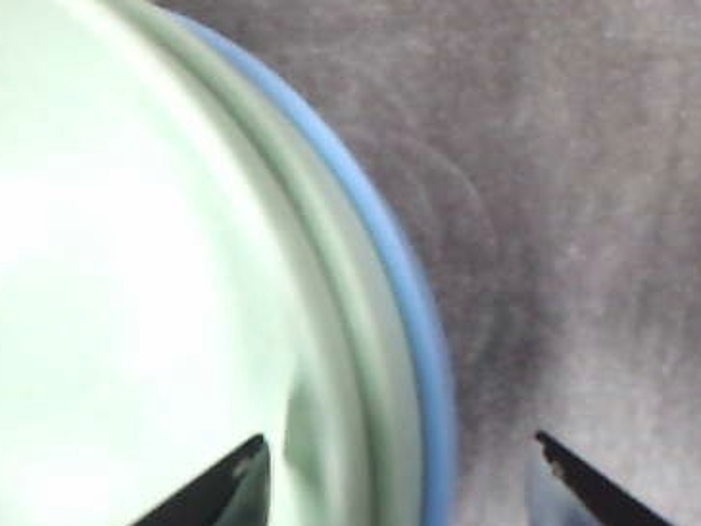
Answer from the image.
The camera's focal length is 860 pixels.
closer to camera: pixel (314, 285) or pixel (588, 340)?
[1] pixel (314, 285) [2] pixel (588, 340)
1
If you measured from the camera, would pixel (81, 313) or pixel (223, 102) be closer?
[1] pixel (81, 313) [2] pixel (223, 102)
2
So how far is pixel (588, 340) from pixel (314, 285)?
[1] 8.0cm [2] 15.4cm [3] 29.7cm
1
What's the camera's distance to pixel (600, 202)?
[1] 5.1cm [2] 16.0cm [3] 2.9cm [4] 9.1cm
2
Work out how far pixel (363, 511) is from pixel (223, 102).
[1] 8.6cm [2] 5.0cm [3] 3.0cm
2
